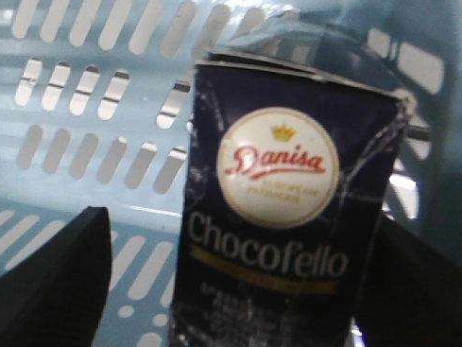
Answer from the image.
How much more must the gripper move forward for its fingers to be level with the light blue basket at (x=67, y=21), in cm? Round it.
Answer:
16
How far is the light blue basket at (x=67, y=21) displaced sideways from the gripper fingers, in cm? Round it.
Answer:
left: 8
